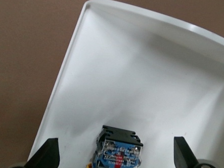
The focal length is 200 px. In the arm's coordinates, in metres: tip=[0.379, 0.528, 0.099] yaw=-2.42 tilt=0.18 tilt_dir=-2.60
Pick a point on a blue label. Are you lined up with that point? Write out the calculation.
Blue label: at (118, 157)
Spot straight below the gripper: (116, 141)
Error right in the picture ≈ -0.001 m
Error up in the picture ≈ -0.002 m
Picture right, in the arm's axes = (cos(yaw), sin(yaw)) = (cos(-2.42), sin(-2.42)) = (-0.751, -0.661)
Picture up, in the arm's axes = (-sin(yaw), cos(yaw)) = (0.661, -0.751)
Move = error right * picture right + error up * picture up = -0.001 * (-0.751, -0.661) + (-0.002) * (0.661, -0.751) = (-0.001, 0.002) m
New position = tip + move = (0.379, 0.528) + (-0.001, 0.002) = (0.378, 0.530) m
Length of the move = sqrt((-0.001)^2 + 0.002^2) = 0.002 m
Lined up (within 0.02 m)? 0.002 < 0.02, so yes
